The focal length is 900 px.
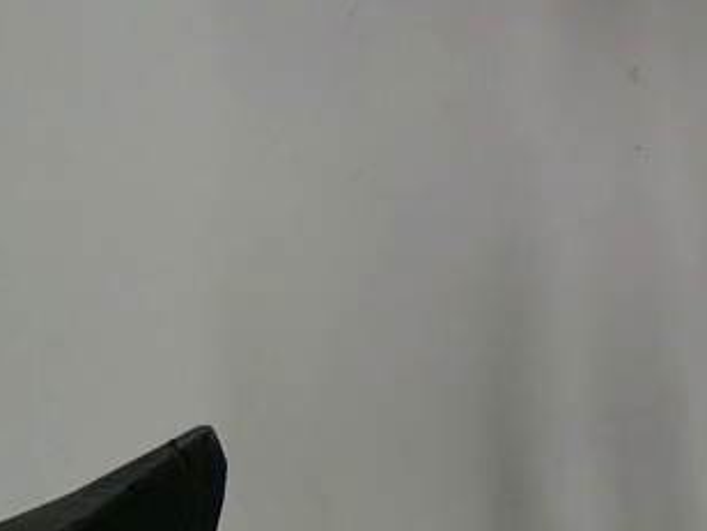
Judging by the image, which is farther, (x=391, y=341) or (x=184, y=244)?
(x=184, y=244)

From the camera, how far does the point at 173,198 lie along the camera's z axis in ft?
1.198

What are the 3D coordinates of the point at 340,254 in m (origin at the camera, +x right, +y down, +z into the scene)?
(-0.004, -0.004, 0.332)

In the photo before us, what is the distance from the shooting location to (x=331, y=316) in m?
0.326

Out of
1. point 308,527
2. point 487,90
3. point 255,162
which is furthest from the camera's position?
point 255,162

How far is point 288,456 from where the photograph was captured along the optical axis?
31.6 cm

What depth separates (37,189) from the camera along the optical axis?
0.390 meters

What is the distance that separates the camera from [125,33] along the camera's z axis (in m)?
0.398

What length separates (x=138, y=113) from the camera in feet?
1.257

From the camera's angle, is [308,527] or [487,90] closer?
[308,527]

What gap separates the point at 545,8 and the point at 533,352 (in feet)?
0.426

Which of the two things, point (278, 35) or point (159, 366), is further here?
point (278, 35)

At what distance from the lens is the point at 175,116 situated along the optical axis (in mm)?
376

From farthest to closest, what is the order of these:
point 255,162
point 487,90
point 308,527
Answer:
point 255,162
point 487,90
point 308,527

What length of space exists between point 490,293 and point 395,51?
10.4cm

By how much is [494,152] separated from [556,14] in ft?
0.188

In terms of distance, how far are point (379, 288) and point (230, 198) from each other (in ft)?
0.236

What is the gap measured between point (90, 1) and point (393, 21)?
137mm

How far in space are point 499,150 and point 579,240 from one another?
0.149 ft

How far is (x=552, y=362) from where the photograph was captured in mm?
292

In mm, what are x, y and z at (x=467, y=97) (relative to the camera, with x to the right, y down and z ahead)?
(42, -61, 333)

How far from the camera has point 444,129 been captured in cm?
33.3

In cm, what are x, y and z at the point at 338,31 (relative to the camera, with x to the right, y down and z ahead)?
(-0.4, -9.0, 36.2)
